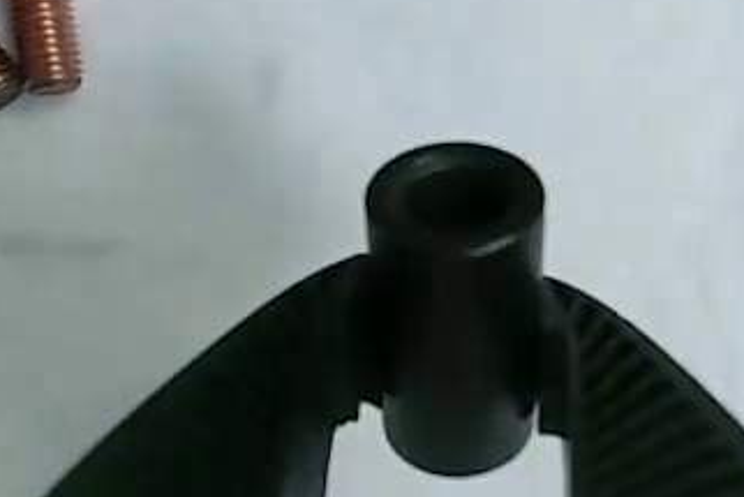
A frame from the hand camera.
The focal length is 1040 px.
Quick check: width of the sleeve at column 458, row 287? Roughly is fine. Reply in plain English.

Looks like 2 centimeters.

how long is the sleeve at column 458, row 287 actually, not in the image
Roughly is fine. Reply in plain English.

Maybe 4 centimeters.

